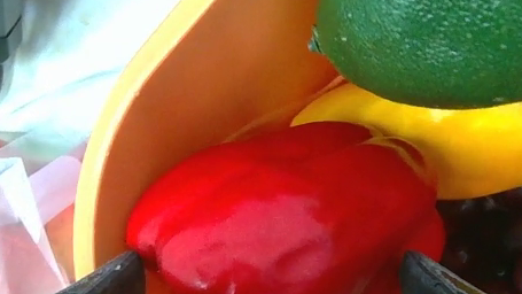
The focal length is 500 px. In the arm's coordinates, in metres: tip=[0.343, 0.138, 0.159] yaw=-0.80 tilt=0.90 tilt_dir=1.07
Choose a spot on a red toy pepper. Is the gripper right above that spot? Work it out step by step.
Red toy pepper: pixel (274, 229)
Spot straight below the gripper: (273, 261)
Error right in the image ≈ 0.008 m
Error up in the image ≈ 0.011 m
Image right, in the arm's axes = (cos(yaw), sin(yaw)) = (cos(-0.80), sin(-0.80)) = (0.697, -0.717)
Image up, in the arm's axes = (-sin(yaw), cos(yaw)) = (0.717, 0.697)
Move = error right × image right + error up × image up = 0.008 × (0.697, -0.717) + 0.011 × (0.717, 0.697) = (0.013, 0.002) m
New position = tip + move = (0.343, 0.138) + (0.013, 0.002) = (0.356, 0.140) m
Distance to move = √(0.013² + 0.002²) = 0.013 m
Lined up (within 0.02 m)? 0.013 < 0.02, so yes
